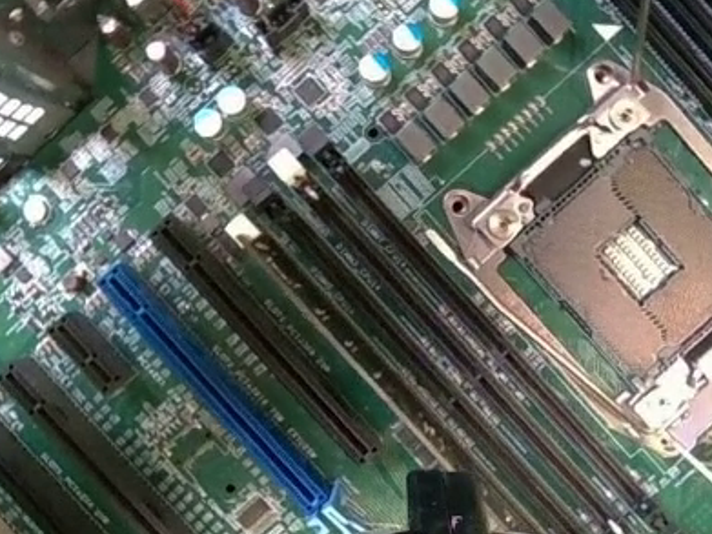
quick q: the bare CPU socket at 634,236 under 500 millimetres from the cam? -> yes
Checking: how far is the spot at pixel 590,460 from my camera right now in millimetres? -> 205
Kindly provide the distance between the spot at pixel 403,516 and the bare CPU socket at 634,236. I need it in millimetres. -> 107
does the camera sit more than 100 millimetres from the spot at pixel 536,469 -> yes
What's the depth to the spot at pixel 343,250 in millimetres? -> 211
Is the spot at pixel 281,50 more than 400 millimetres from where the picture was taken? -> no
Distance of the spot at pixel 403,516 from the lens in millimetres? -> 211
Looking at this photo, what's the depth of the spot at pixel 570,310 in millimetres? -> 207
